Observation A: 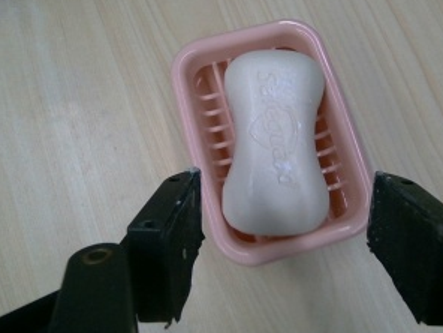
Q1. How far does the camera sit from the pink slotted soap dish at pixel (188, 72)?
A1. ~17.5 cm.

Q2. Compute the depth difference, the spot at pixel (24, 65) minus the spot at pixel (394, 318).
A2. ~4.3 cm.

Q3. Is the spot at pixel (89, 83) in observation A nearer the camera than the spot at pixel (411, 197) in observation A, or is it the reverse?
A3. The spot at pixel (411, 197) in observation A.

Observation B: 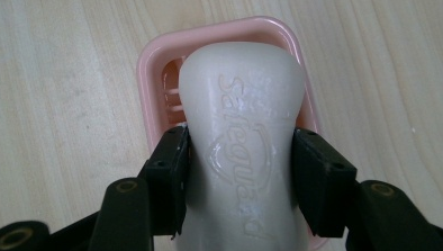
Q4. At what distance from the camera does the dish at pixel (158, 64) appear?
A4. ~12.3 cm.

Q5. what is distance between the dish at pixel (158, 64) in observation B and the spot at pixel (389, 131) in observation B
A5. ~14.8 cm.

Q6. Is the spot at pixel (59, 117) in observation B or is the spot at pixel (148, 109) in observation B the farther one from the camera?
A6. The spot at pixel (59, 117) in observation B.

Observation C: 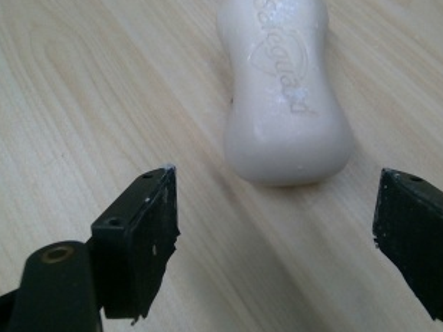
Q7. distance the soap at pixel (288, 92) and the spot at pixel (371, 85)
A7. ~5.9 cm.

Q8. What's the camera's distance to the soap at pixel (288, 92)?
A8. ~11.8 cm.

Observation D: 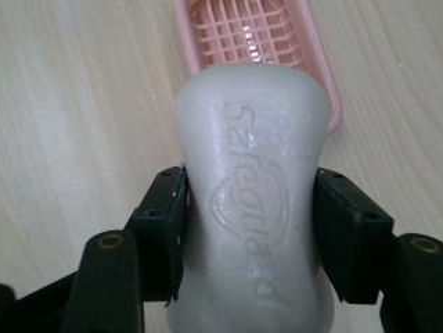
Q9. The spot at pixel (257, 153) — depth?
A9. ~7.3 cm.

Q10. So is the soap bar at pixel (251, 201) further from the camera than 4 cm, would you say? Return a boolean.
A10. True

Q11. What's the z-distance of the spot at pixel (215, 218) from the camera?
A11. ~7.3 cm.

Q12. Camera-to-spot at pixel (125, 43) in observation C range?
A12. ~16.5 cm.

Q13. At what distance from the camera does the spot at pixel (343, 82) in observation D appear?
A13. ~22.1 cm.

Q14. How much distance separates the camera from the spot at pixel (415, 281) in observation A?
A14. ~6.9 cm.

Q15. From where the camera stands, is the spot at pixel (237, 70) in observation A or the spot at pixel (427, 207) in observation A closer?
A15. The spot at pixel (427, 207) in observation A.

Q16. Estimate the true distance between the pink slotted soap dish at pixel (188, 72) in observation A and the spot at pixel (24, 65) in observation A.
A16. ~11.4 cm.

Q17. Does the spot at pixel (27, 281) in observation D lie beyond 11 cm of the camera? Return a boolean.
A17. True

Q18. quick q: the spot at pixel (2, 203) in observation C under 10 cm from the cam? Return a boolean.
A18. False

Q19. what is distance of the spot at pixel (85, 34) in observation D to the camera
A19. ~21.0 cm.

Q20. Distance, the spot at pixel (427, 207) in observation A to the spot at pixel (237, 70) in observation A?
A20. ~11.5 cm.

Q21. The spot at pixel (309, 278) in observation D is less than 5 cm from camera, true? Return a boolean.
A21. False

